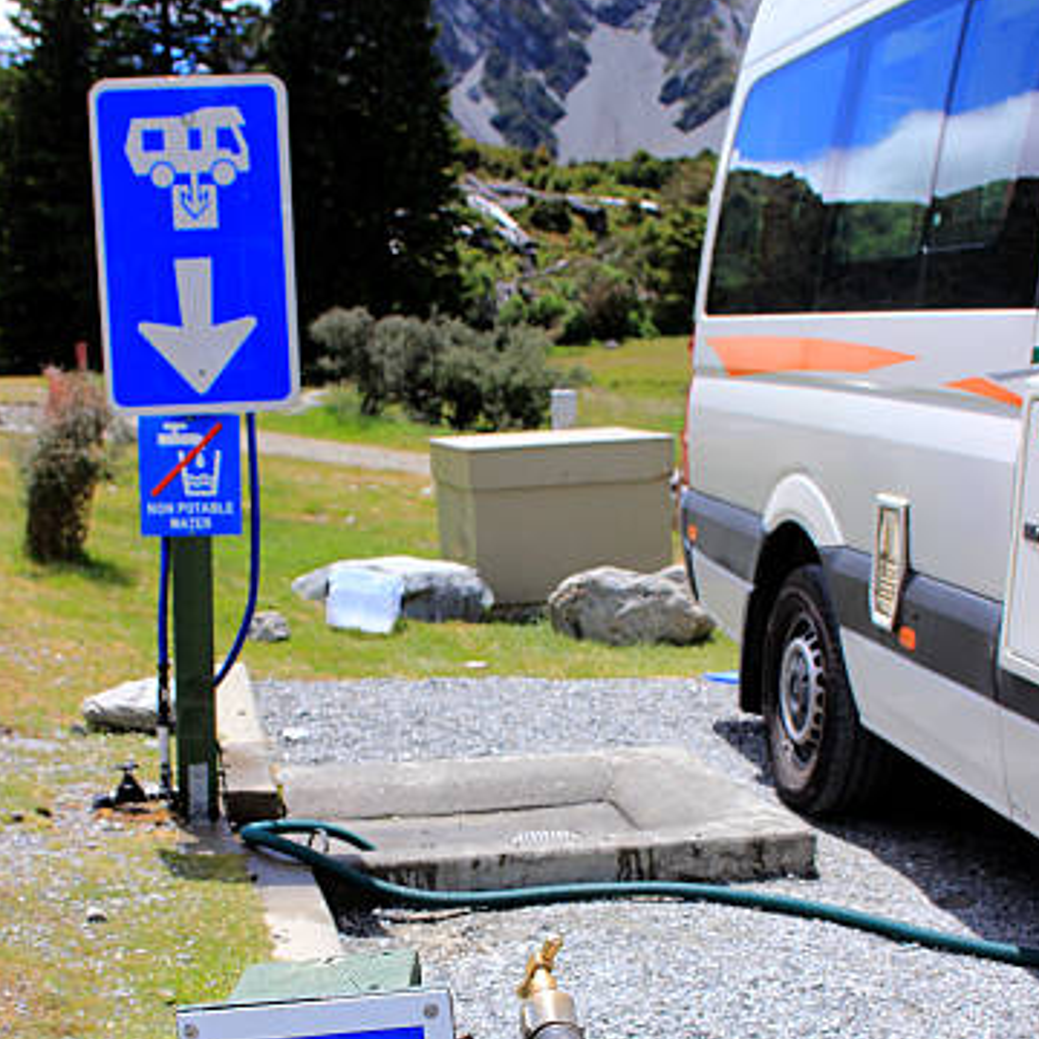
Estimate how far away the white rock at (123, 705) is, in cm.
741.4
